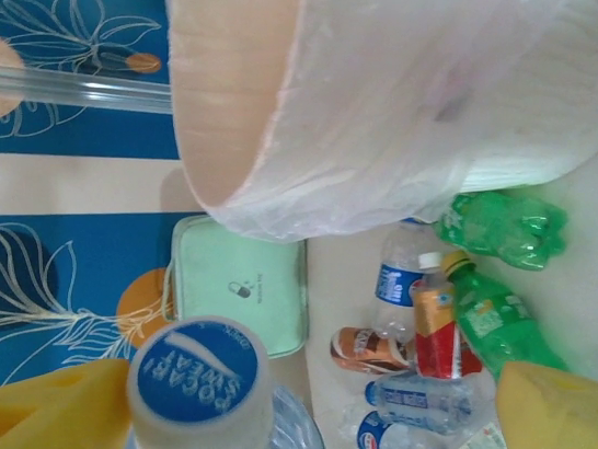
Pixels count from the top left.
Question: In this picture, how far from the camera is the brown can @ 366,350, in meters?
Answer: 0.546 meters

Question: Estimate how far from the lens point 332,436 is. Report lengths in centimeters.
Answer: 73.1 centimeters

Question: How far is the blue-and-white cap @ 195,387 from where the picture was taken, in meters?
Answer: 0.080 meters

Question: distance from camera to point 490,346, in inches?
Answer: 14.7 inches

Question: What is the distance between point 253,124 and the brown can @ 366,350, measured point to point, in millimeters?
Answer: 326 millimeters

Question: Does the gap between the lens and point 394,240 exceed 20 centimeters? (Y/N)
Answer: Y

